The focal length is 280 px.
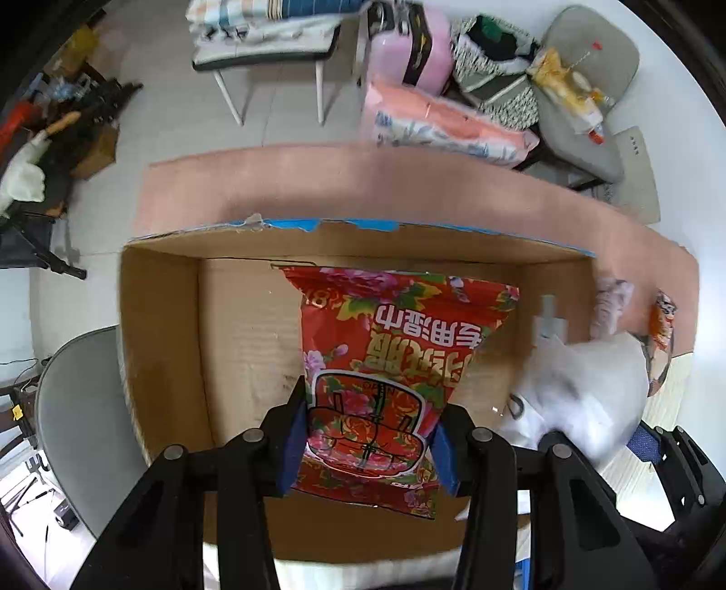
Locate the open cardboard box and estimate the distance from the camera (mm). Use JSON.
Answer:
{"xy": [159, 345], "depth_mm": 172}

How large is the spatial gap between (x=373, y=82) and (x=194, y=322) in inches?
28.18

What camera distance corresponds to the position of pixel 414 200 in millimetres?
245

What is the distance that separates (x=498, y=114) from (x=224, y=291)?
2.751 ft

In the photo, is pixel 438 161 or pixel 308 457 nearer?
pixel 308 457

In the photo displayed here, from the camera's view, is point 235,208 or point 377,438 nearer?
point 377,438

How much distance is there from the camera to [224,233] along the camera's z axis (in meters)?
0.137

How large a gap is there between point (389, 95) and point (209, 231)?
0.699m

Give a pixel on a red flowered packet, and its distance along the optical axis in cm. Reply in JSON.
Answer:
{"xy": [390, 359], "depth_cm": 9.0}

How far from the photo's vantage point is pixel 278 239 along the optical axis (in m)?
0.159

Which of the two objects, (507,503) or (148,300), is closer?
(507,503)

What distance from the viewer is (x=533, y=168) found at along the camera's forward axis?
831mm

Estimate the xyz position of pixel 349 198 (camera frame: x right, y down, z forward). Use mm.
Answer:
(-14, -100, 241)

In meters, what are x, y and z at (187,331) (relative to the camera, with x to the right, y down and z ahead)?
(-0.159, 0.021, 0.213)

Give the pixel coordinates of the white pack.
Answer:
[586, 395]

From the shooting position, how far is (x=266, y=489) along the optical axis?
62mm

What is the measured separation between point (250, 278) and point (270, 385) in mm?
100

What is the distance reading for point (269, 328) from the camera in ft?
0.789

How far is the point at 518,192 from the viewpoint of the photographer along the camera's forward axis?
0.252 m

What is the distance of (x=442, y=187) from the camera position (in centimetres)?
24.5
